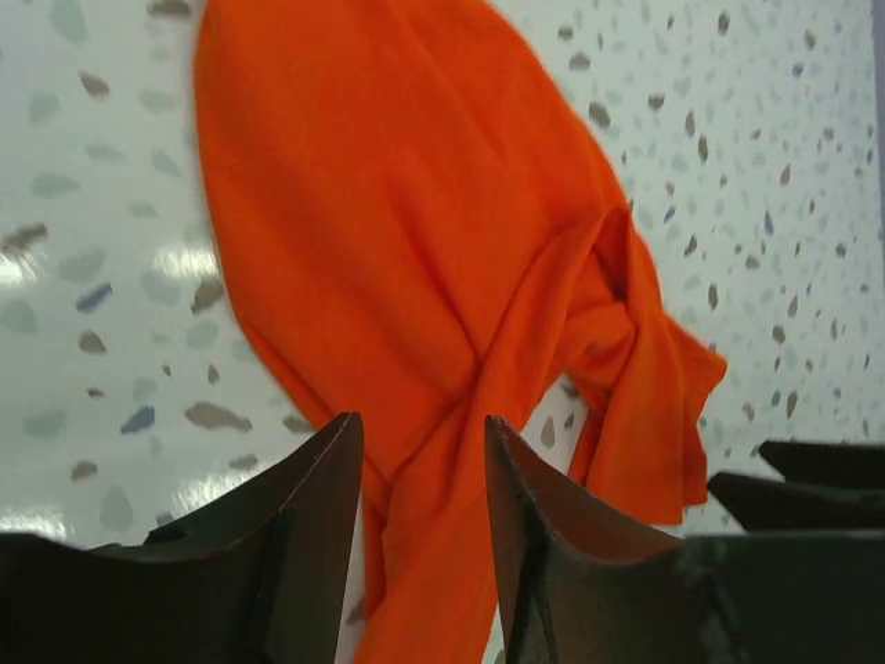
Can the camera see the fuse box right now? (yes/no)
No.

